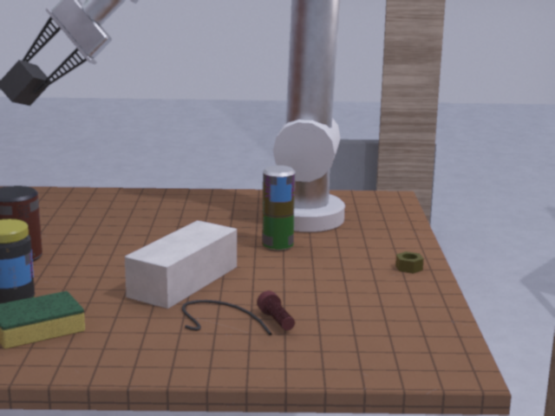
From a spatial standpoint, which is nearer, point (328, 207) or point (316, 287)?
point (316, 287)

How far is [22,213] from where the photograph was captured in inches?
54.11

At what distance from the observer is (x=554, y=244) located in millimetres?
3383

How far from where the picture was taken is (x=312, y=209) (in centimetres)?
157.0

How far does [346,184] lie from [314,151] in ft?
6.01

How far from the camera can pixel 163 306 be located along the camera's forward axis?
4.130ft

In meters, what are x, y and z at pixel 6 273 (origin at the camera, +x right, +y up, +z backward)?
(-0.372, -0.090, -1.229)

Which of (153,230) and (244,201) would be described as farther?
(244,201)

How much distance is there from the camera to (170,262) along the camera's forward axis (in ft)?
4.11

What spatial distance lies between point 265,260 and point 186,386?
408mm

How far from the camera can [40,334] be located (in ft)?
3.79

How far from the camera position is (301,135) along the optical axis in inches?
59.52

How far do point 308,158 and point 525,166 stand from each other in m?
3.11

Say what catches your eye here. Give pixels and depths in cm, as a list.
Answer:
- sponge [40,319]: 114.8 cm
- box [180,263]: 126.5 cm

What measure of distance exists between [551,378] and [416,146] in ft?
4.52

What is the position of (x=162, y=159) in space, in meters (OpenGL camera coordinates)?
(-0.570, 0.243, -4.449)

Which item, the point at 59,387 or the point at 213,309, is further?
the point at 213,309

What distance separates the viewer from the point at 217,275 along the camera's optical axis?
135.7 centimetres
